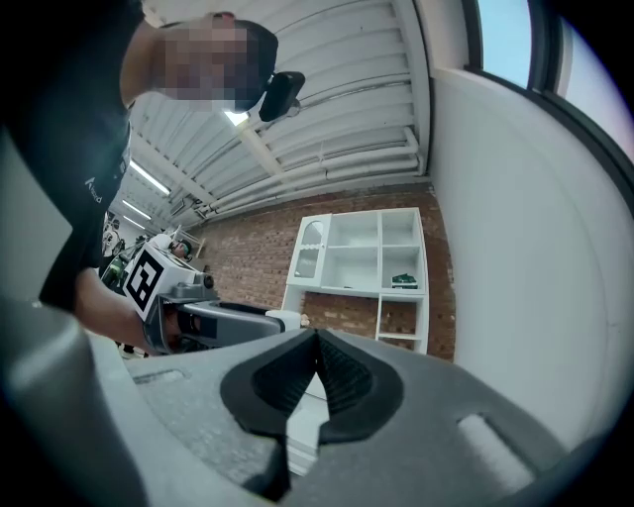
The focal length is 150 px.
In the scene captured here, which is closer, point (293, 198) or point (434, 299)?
point (434, 299)

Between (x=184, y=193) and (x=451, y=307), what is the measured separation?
5.609 meters

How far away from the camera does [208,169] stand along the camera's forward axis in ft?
8.193

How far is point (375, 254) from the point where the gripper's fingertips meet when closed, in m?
1.199

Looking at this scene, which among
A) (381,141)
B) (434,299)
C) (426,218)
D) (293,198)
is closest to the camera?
(434,299)

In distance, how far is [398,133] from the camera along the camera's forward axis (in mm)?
1423

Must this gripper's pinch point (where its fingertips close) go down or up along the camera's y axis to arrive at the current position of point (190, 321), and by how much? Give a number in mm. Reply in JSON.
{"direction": "down", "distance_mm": 19}

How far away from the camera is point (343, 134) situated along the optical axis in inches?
64.16

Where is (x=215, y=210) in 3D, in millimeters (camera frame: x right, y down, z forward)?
(-2301, -927, 2978)

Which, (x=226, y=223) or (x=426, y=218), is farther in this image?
(x=226, y=223)

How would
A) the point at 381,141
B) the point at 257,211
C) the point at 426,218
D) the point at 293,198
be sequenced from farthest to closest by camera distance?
the point at 257,211 > the point at 293,198 > the point at 381,141 > the point at 426,218

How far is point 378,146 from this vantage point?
1.644 meters

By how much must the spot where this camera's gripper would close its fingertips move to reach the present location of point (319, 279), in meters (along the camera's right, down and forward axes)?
(0.029, 0.167, 1.029)

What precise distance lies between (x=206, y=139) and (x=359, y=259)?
3.071 m

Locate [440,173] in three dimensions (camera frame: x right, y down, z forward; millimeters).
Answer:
(1285, -804, 1193)

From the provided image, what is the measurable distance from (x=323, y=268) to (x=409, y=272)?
2.339ft

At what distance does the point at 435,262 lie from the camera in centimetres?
113.1

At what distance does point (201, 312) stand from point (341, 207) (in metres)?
1.896

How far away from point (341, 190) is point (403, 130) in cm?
112.6

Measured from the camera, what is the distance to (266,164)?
205.3 centimetres

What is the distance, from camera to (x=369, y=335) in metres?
1.110

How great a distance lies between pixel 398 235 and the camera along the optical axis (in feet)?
4.273

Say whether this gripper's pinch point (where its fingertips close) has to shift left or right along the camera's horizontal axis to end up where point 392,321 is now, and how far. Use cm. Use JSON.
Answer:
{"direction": "right", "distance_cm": 62.4}

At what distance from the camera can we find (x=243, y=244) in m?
2.363

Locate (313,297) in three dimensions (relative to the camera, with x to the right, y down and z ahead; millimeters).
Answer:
(-31, 464, 1453)

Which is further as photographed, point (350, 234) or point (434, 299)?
point (350, 234)

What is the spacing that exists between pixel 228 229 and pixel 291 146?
203.9cm
